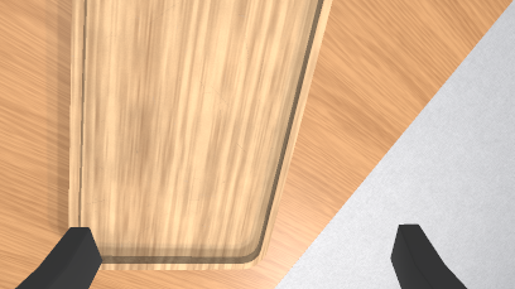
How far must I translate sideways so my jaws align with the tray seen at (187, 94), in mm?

left: 50

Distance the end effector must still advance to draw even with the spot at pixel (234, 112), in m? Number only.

0.161

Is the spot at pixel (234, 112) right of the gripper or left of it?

left

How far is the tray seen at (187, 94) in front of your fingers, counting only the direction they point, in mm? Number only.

154

